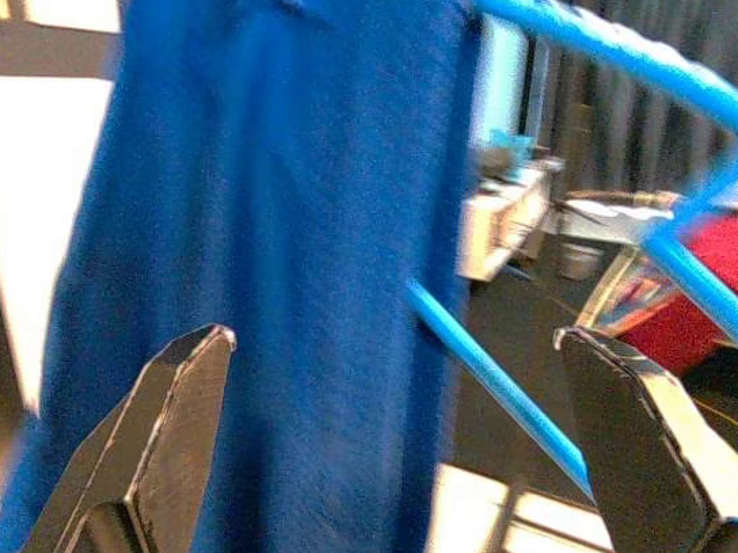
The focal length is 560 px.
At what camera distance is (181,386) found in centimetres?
8.2

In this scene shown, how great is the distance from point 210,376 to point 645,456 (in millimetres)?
68

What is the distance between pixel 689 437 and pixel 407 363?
5.9cm

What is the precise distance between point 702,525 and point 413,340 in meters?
0.067

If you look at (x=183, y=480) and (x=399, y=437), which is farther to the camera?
(x=399, y=437)

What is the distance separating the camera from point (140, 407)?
3.07 inches

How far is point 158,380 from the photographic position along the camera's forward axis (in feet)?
0.270

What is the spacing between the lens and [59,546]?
61 millimetres

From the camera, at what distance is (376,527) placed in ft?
0.402

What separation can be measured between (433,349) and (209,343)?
0.052 m

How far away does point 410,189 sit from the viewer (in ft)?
0.396

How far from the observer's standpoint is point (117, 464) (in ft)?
0.229

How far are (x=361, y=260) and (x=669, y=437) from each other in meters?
0.069

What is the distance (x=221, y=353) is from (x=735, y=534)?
79mm

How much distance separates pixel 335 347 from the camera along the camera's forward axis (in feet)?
0.413

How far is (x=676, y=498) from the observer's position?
7.1cm

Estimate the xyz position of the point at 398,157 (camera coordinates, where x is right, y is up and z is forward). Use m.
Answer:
(0.006, 0.026, 0.120)

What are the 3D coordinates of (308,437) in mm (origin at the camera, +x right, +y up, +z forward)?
(-14, -37, 128)

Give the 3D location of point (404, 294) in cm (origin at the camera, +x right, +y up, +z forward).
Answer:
(0.8, -0.4, 12.3)

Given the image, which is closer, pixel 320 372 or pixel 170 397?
pixel 170 397

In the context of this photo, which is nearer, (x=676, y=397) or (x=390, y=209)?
(x=676, y=397)
